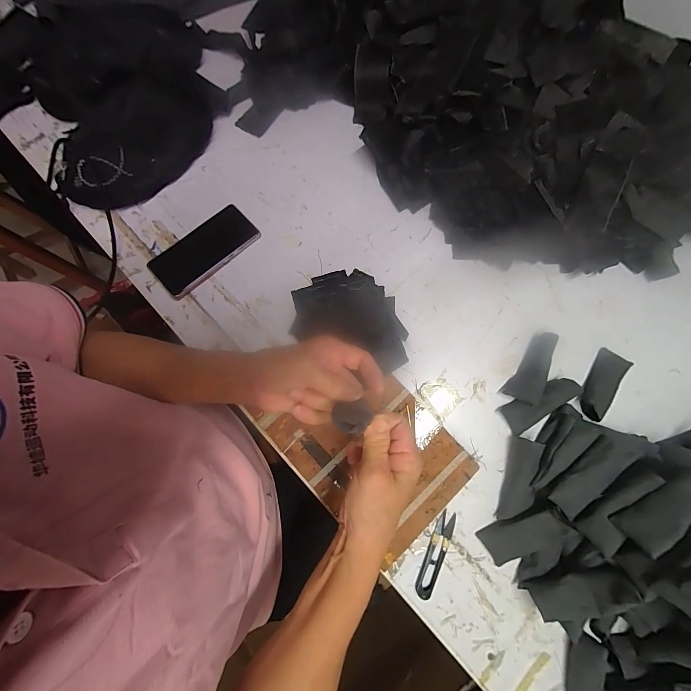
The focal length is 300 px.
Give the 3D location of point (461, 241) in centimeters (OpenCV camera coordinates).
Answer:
(18.3, -16.4, 47.7)

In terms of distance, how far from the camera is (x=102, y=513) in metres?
0.200

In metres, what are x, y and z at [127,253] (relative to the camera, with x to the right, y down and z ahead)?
(-0.338, -0.143, 0.468)

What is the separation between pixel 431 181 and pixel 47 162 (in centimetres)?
64.1

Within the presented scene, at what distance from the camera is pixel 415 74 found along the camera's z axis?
48.5 centimetres

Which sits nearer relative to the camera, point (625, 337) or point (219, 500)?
point (219, 500)

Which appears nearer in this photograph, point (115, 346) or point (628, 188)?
point (115, 346)

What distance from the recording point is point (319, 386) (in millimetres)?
246

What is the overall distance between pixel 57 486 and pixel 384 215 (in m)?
0.491

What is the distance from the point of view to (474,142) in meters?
0.457

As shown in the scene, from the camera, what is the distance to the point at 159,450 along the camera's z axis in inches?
9.85

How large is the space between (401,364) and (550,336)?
0.701 feet

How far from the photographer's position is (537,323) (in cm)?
45.1

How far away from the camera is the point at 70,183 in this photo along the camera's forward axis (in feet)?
1.482

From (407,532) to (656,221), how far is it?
0.548 meters

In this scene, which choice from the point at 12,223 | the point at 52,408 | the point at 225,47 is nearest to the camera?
the point at 52,408

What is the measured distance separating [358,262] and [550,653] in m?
0.554

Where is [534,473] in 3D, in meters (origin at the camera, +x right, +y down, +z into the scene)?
(0.240, 0.163, 0.383)

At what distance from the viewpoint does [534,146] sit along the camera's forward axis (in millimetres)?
455

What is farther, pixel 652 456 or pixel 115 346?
pixel 652 456

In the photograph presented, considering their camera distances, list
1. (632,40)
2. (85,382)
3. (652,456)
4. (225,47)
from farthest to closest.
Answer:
(225,47)
(632,40)
(652,456)
(85,382)

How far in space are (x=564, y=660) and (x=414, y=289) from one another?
0.494m

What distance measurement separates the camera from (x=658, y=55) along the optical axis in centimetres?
46.2
